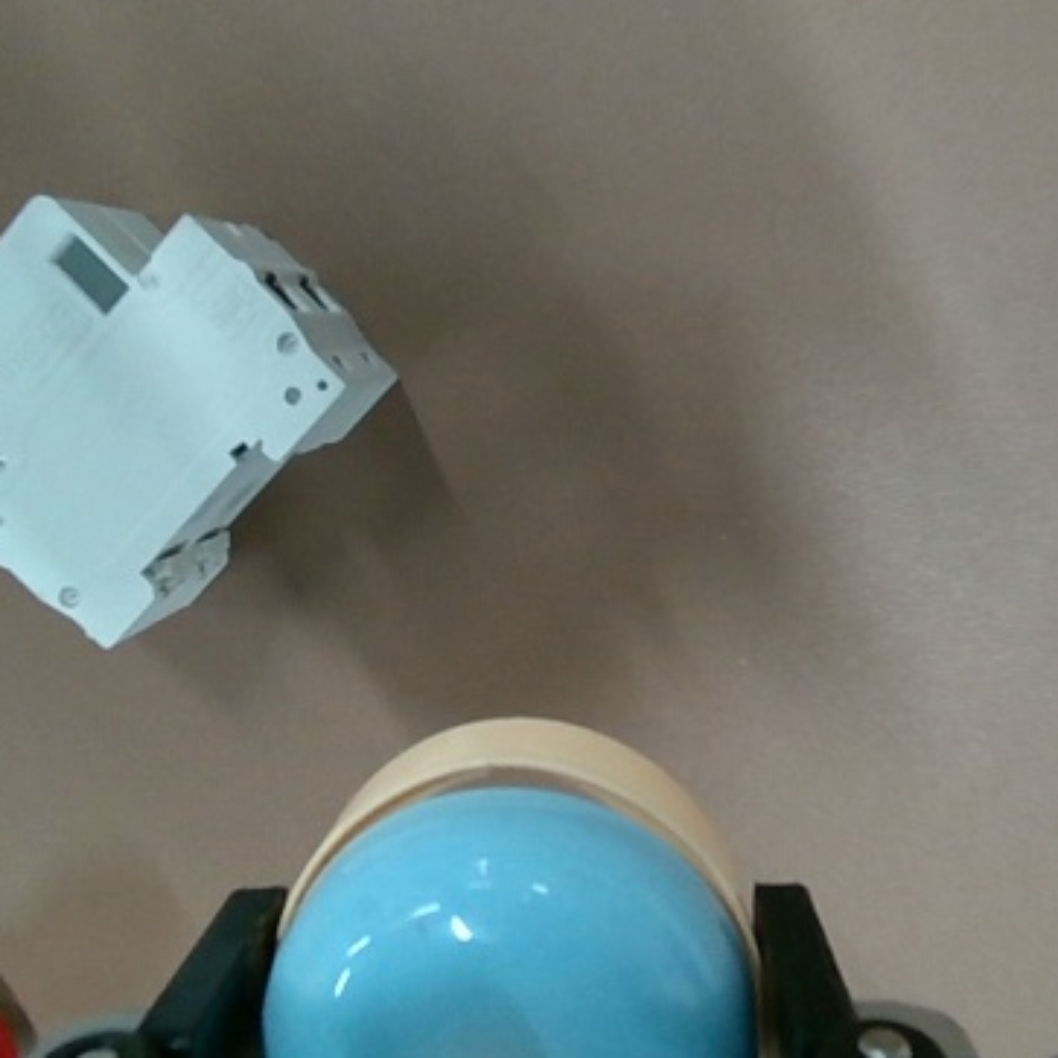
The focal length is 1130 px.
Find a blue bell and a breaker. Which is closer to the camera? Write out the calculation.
Blue bell: at (514, 1012), depth ≈ 11.7 cm
Breaker: at (147, 415), depth ≈ 20.8 cm
Compare the depths: 11.7 < 20.8
Closer to the camera: blue bell
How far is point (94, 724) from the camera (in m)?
0.26
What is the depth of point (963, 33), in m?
0.21
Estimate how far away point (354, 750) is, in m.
0.25
